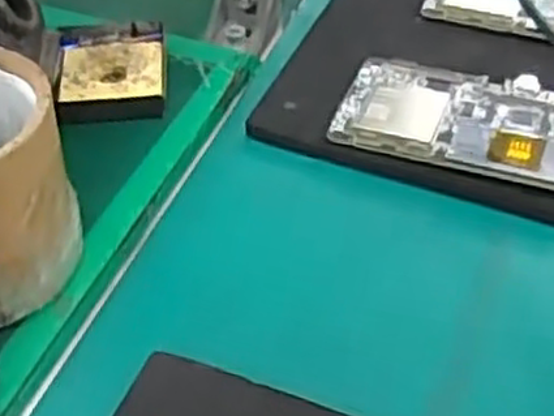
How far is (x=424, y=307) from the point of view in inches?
16.62

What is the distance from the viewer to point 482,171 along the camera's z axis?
0.437 meters

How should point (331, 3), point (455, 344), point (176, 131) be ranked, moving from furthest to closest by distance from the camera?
point (331, 3)
point (176, 131)
point (455, 344)

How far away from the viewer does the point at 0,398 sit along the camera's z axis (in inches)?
13.83

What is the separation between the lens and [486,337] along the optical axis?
41.2cm

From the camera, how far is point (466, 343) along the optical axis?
41.2cm

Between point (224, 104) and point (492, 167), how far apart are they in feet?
0.470

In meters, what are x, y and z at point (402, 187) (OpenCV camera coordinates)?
(0.062, -0.010, 0.454)

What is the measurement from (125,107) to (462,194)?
0.175 metres

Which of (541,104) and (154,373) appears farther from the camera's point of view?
(541,104)

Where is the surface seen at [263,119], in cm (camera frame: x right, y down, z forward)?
(-0.7, -4.7, 47.2)

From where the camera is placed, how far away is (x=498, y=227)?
43.7 cm

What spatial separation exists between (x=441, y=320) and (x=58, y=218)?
7.09 inches

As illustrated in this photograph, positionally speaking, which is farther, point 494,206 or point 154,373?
point 494,206

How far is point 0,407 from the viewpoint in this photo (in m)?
0.350

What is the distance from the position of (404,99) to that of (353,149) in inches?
1.64

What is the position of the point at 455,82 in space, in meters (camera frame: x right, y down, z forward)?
(0.093, -0.066, 0.481)

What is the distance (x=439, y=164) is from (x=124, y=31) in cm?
19.2

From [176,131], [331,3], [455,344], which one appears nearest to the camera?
[455,344]

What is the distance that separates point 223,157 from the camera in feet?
1.529

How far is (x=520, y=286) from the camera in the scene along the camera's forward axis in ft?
1.384

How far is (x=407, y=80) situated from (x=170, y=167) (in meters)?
0.137

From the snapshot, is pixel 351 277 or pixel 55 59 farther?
pixel 55 59
